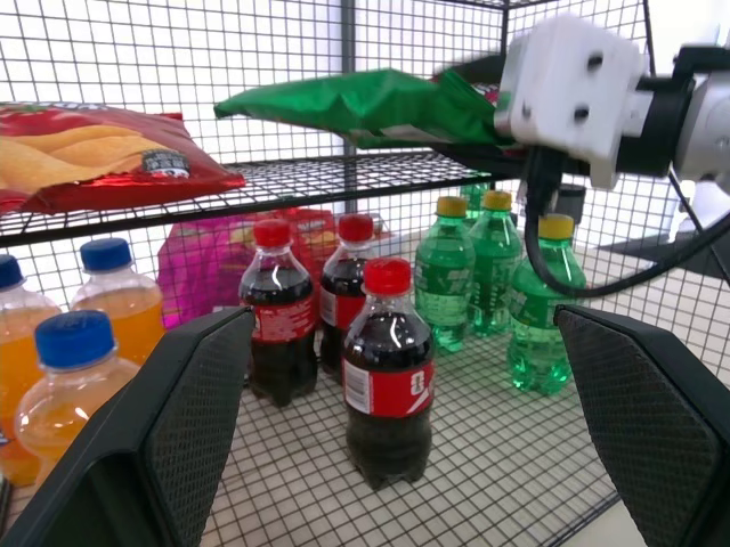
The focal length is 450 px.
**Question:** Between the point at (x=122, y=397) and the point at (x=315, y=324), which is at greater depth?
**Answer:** The point at (x=315, y=324).

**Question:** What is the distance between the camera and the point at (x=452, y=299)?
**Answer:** Roughly 43.3 cm.

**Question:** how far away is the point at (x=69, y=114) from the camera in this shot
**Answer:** Roughly 19.0 cm.

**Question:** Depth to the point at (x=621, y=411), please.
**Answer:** Roughly 7.8 cm.

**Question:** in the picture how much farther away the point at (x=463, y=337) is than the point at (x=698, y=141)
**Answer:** Roughly 31.9 cm.

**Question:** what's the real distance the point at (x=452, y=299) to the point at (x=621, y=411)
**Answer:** Roughly 35.7 cm.

